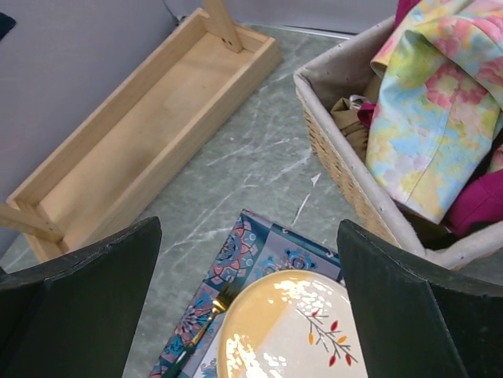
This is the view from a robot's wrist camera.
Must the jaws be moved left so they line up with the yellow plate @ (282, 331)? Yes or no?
No.
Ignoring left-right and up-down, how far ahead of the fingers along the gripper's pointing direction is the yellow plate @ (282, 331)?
About 3.3 cm.
